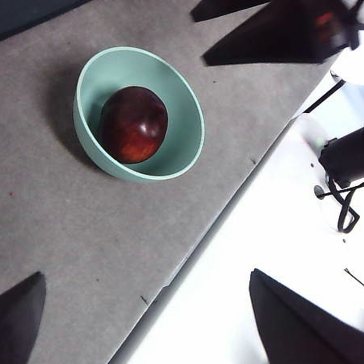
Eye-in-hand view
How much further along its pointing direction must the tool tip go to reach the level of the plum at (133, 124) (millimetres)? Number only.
191
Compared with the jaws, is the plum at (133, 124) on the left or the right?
left
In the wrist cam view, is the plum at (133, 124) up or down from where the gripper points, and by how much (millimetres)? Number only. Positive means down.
-20
